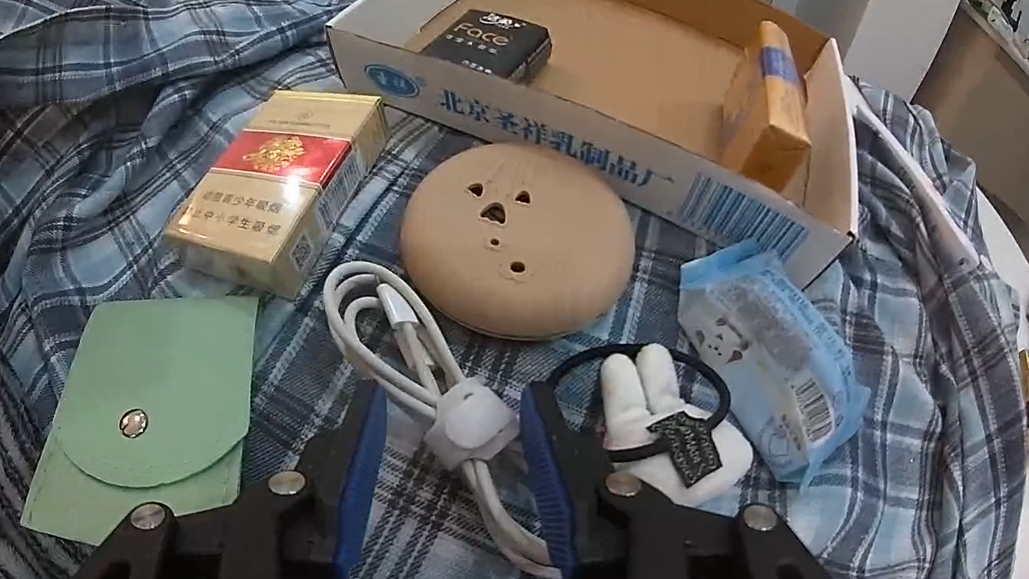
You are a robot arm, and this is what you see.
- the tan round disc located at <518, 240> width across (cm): 7.9
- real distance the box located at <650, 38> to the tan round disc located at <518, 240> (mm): 188
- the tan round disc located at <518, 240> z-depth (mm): 156
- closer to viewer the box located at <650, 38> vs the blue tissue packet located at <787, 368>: blue tissue packet
